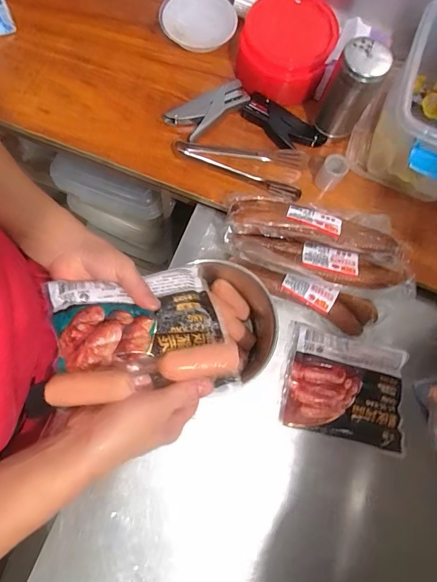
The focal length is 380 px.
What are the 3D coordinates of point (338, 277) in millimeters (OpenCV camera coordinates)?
(180, -23, 576)

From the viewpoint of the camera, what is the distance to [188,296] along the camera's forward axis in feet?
1.418

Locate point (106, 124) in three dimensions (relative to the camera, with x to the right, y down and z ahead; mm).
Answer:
(-200, -297, 641)

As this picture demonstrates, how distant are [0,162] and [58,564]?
1.671 ft

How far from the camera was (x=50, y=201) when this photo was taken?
40.2 cm

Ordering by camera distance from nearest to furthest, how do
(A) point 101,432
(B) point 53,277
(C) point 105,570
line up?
(A) point 101,432
(B) point 53,277
(C) point 105,570

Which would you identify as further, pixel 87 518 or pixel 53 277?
pixel 87 518

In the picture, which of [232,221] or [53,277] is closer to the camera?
[53,277]

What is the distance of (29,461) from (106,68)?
0.660 meters

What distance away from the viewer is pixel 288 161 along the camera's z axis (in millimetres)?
634

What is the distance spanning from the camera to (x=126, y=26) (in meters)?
0.688

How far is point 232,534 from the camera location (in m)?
0.543

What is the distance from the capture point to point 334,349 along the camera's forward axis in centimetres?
58.6

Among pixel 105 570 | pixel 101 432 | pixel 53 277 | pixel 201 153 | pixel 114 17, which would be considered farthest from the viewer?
pixel 114 17

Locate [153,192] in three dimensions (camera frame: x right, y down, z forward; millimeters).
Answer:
(-147, -221, 820)

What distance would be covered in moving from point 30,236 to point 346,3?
844 mm

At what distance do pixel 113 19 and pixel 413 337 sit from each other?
81.6cm

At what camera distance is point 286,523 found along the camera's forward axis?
1.859ft

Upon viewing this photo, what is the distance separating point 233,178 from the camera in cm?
63.1

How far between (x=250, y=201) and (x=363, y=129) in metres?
0.276

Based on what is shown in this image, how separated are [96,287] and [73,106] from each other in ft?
1.382

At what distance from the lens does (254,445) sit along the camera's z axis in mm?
581

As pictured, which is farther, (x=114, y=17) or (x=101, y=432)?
(x=114, y=17)
